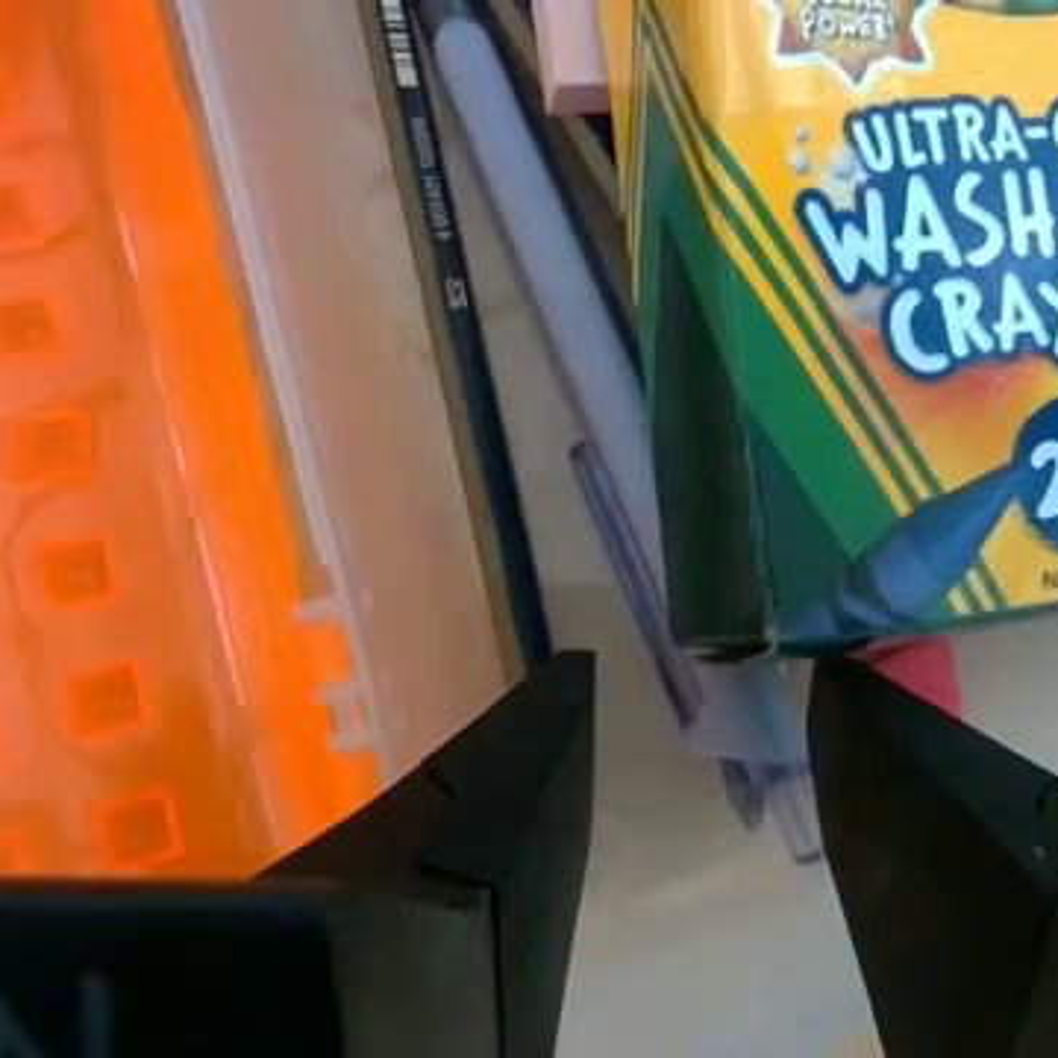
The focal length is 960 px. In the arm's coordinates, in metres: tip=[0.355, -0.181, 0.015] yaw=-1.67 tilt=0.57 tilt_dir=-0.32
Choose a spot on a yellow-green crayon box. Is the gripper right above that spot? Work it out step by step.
Yellow-green crayon box: pixel (962, 292)
Where the gripper would land: (692, 706)
Offset right in the image: about 0.018 m
Offset up in the image: about 0.037 m
Image right, in the arm's axes = (cos(yaw), sin(yaw)) = (cos(-1.67), sin(-1.67)) = (-0.099, -0.995)
Image up, in the arm's axes = (-sin(yaw), cos(yaw)) = (0.995, -0.099)
Move = offset right * image right + offset up * image up = 0.018 * (-0.099, -0.995) + 0.037 * (0.995, -0.099) = (0.035, -0.022) m
Target = tip + move = (0.355, -0.181) + (0.035, -0.022) = (0.390, -0.203) m
Distance to move = sqrt(0.035^2 + (-0.022)^2) = 0.041 m
Lined up (within 0.02 m)? 0.041 >= 0.02, so no
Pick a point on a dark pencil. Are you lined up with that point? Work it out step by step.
Dark pencil: pixel (436, 239)
Where the gripper would land: (692, 706)
Offset right in the image: about -0.032 m
Offset up in the image: about 0.062 m
Image right, in the arm's axes = (cos(yaw), sin(yaw)) = (cos(-1.67), sin(-1.67)) = (-0.099, -0.995)
Image up, in the arm's axes = (-sin(yaw), cos(yaw)) = (0.995, -0.099)
Move = offset right * image right + offset up * image up = -0.032 * (-0.099, -0.995) + 0.062 * (0.995, -0.099) = (0.065, 0.026) m
Target = tip + move = (0.355, -0.181) + (0.065, 0.026) = (0.420, -0.155) m
Distance to move = sqrt(0.065^2 + 0.026^2) = 0.070 m
Lined up (within 0.02 m)? 0.070 >= 0.02, so no
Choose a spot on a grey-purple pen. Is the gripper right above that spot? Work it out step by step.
Grey-purple pen: pixel (551, 324)
Where the gripper would land: (692, 706)
Offset right in the image: about -0.017 m
Offset up in the image: about 0.050 m
Image right, in the arm's axes = (cos(yaw), sin(yaw)) = (cos(-1.67), sin(-1.67)) = (-0.099, -0.995)
Image up, in the arm's axes = (-sin(yaw), cos(yaw)) = (0.995, -0.099)
Move = offset right * image right + offset up * image up = -0.017 * (-0.099, -0.995) + 0.050 * (0.995, -0.099) = (0.051, 0.012) m
Target = tip + move = (0.355, -0.181) + (0.051, 0.012) = (0.406, -0.169) m
Distance to move = sqrt(0.051^2 + 0.012^2) = 0.052 m
Lined up (within 0.02 m)? 0.052 >= 0.02, so no
